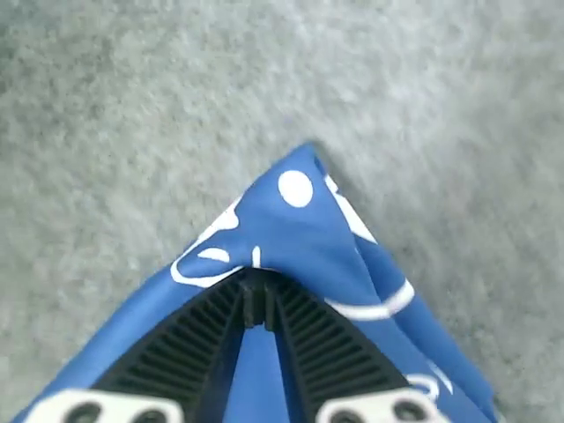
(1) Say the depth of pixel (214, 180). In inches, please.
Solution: 5.4 inches
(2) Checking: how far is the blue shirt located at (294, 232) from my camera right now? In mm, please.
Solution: 126 millimeters
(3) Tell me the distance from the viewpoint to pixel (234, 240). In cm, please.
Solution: 12.8 centimeters
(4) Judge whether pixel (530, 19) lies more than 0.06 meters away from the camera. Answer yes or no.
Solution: yes
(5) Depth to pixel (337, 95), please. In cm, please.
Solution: 13.3 centimeters
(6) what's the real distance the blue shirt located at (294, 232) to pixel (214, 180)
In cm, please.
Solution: 3.5 centimeters
